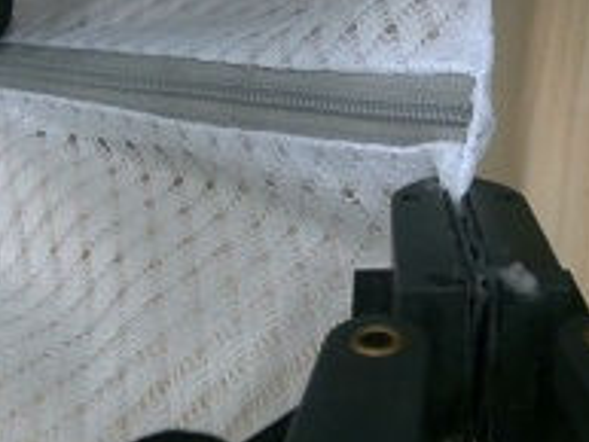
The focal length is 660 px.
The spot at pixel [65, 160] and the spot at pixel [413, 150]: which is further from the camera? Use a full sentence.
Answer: Between the spot at pixel [65, 160] and the spot at pixel [413, 150], the more distant from the lens is the spot at pixel [65, 160].
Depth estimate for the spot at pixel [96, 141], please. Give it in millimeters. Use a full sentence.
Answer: The distance between the lens and the spot at pixel [96, 141] is 156 mm.
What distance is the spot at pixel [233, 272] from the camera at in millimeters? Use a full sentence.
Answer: The distance between the lens and the spot at pixel [233, 272] is 132 mm.
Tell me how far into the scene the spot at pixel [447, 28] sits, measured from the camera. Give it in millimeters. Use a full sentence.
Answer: The depth at the spot at pixel [447, 28] is 146 mm.
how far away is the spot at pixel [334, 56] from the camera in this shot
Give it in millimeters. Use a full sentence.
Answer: From where the picture was taken, the spot at pixel [334, 56] is about 152 mm away.
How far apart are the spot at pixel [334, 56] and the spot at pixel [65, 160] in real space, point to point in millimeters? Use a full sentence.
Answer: From the spot at pixel [334, 56] to the spot at pixel [65, 160] it is 64 mm.
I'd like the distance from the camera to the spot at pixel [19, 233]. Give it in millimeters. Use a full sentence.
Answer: Judging by eye, the spot at pixel [19, 233] is 146 mm from the camera.
